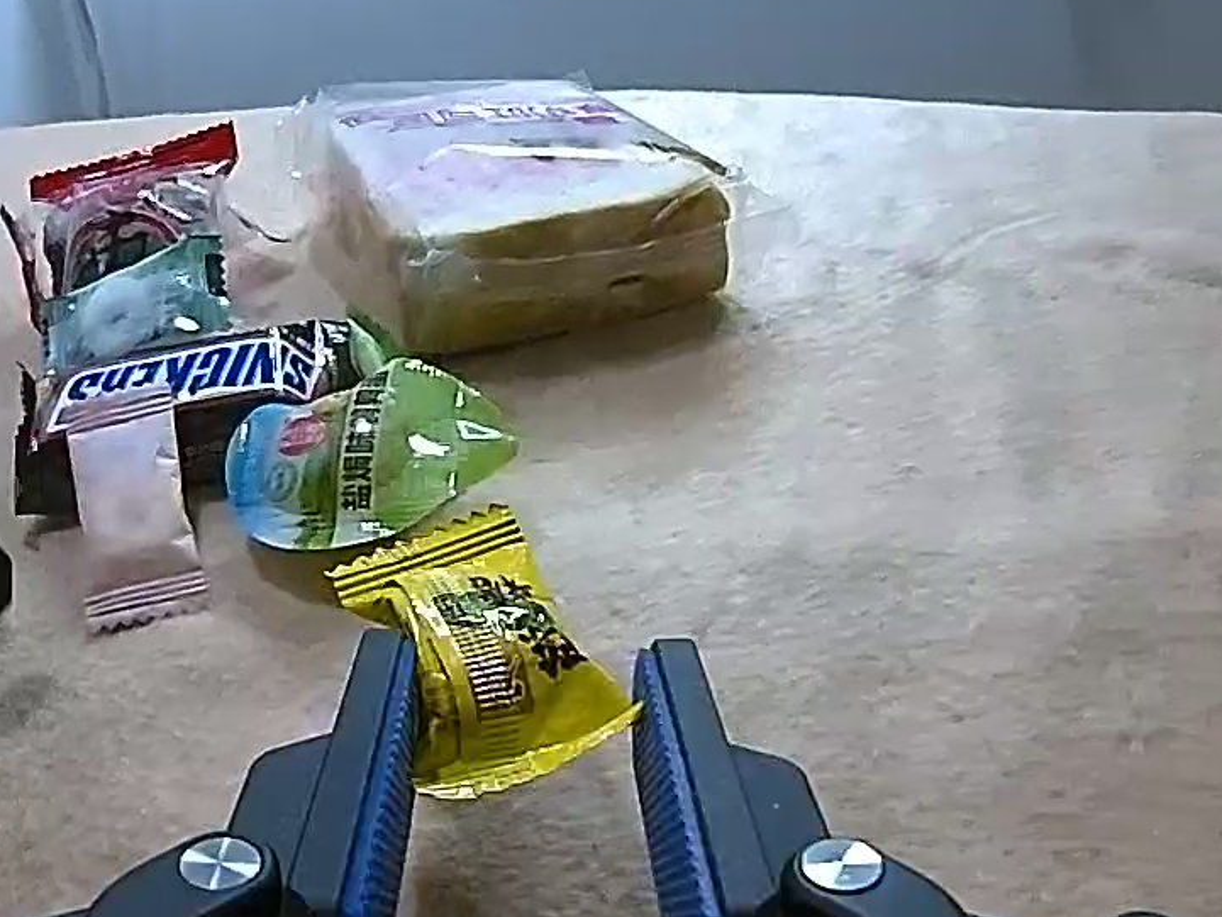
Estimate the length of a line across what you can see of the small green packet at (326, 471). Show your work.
Actual size ≈ 4.9 cm
Edges: (234, 505), (497, 410)
Size in the image = √((497 - 234)² + (505 - 410)²) = 280 px
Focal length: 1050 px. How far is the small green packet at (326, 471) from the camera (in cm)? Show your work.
Distance from the camera = focal length · actual size / size in the image = 1050 · 4.9 / 280 = 18.4 cm
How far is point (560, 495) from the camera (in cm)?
19.4
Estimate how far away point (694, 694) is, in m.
0.107
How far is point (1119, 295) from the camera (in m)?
0.240
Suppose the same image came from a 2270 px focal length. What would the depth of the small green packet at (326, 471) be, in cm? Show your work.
Distance from the camera = focal length · actual size / size in the image = 2270 · 4.9 / 280 = 39.7 cm
